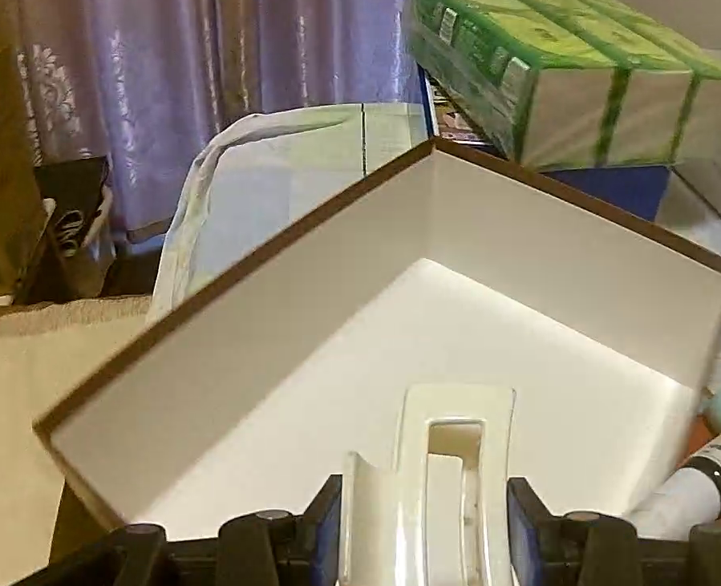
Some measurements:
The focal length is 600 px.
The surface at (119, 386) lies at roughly 27.6cm from the camera.
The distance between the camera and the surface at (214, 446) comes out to 36.6cm.
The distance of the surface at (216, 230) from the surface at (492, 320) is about 26.4cm.
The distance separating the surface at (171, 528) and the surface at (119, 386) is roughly 10.4cm.
